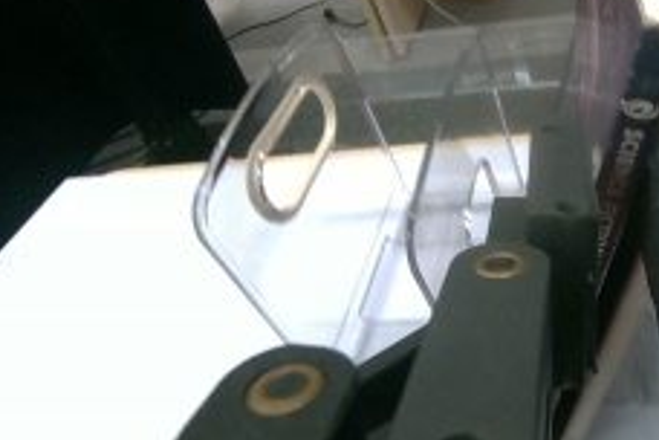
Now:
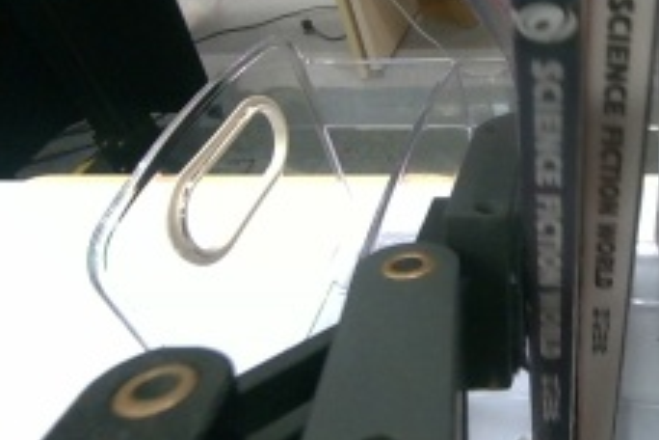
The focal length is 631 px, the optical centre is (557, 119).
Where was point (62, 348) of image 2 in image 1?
[161, 313]
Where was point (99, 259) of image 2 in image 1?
[202, 220]
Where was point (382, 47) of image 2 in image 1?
[403, 27]
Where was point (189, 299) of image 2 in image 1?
[262, 264]
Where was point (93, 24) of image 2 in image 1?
[131, 31]
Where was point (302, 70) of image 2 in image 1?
[343, 51]
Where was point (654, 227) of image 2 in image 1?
out of view
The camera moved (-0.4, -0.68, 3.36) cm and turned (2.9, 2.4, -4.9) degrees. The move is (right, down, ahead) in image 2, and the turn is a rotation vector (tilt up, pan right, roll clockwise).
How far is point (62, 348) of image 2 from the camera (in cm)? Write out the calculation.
In image 1: (161, 313)
Lens distortion: too large to triangulate
Depth: about 33.4 cm
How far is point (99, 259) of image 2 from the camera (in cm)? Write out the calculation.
In image 1: (202, 220)
Lens distortion: small
Without the rotation = (202, 220) rotated by (-2.9, -2.4, 4.9) degrees = (154, 223)
Disparity in x = 154 - 99 = 55 px
Pixels from centre = 154 - 557 = -403 px
Depth = (focal length * move right - pixels from centre * move ahead) / disparity = (631 * (-0.4) - (-403) * 3.36) / 55 = (-252.4 - (-1354.08)) / 55 = 1101.68 / 55 = 20.0 cm
